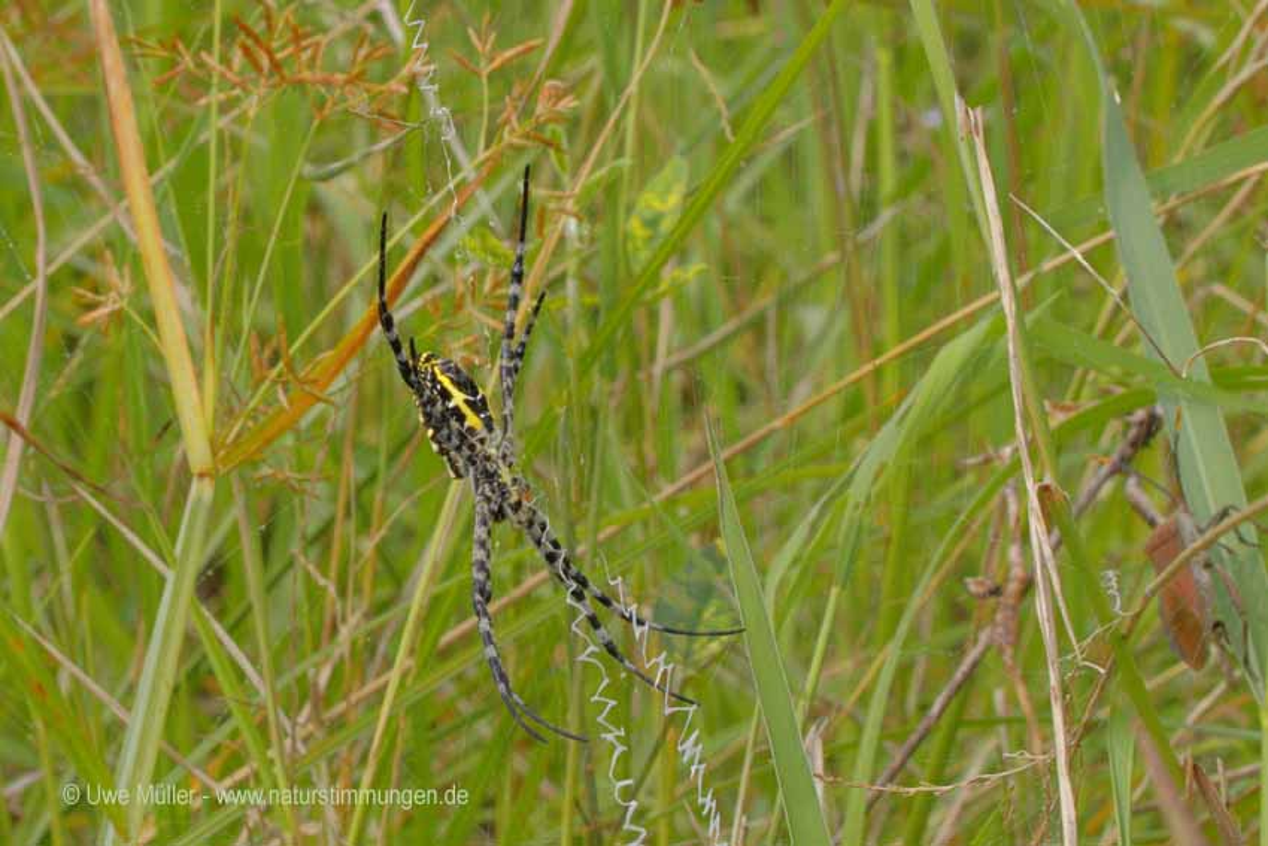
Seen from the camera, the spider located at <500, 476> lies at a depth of 10 inches.
